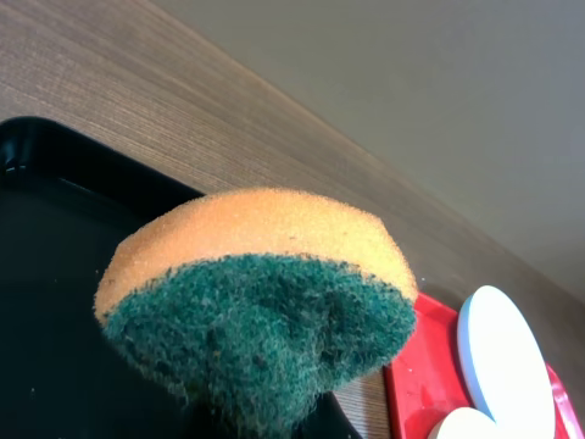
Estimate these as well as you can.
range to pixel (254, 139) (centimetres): 38.8
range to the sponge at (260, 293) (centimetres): 6.7
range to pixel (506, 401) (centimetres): 46.4
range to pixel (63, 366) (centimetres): 18.8
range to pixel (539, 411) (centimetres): 47.8
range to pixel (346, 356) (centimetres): 8.0
